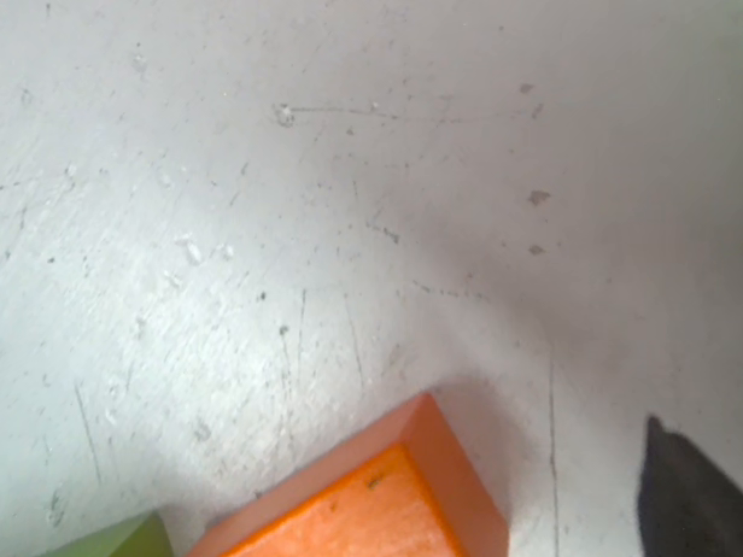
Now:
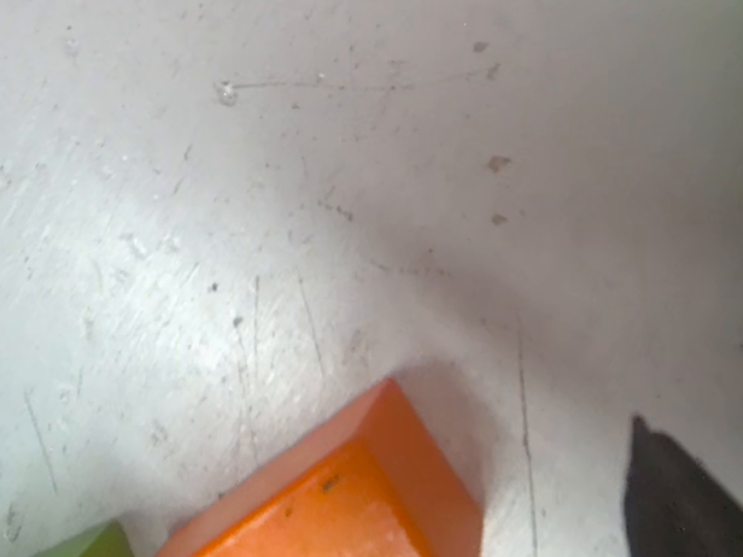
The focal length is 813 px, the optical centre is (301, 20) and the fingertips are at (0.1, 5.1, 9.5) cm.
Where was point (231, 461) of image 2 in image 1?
[270, 462]
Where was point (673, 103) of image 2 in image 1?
[705, 151]
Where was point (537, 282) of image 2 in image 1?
[570, 311]
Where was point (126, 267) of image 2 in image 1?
[180, 271]
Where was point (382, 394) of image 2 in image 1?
[420, 407]
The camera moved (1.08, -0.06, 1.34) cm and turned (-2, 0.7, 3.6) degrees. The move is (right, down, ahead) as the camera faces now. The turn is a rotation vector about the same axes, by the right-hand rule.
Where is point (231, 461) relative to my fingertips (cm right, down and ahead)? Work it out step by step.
In image 1: (270, 462)
Lens distortion: small
Without the rotation = (270, 462) rotated by (2, -0.7, -3.6) degrees = (287, 427)
Parallax in x = 287 - 231 = 56 px
Pixels from centre = 287 - 301 = -14 px
Depth = (focal length × move right - pixels from centre × move ahead) / parallax = (813 × 1.08 - (-14) × 1.34) / 56 = (878.04 - (-18.76)) / 56 = 896.8 / 56 = 16.0 cm
Right of the camera ≈ -1.4 cm
Down from the camera ≈ 8.1 cm
From the fingertips = (right, down, depth) - fingertips = (-1.4, 8.1, 16.0) - (0.1, 5.1, 9.5) = (-1.5, 3.0, 6.5) cm
Between the fingers? no
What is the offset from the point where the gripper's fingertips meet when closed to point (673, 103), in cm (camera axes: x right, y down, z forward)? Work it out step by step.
In image 1: (705, 151)
Lens distortion: small
Without the rotation = (705, 151) rotated by (2, -0.7, -3.6) degrees = (697, 96)
Parallax in x = 697 - 673 = 24 px
Pixels from centre = 697 - 301 = 396 px
Depth = (focal length × move right - pixels from centre × move ahead) / parallax = (813 × 1.08 - 396 × 1.34) / 24 = (878.04 - 530.64) / 24 = 347.4 / 24 = 14.5 cm
Right of the camera = (x - centre x) × depth / focal length = (673 - 301) × 14.5 / 813 = 6.6 cm
Down from the camera = (y - centre y) × depth / focal length = (103 - 20) × 14.5 / 813 = 1.5 cm
From the fingertips = (right, down, depth) - fingertips = (6.6, 1.5, 14.5) - (0.1, 5.1, 9.5) = (6.5, -3.6, 5.0) cm
Between the fingers? no
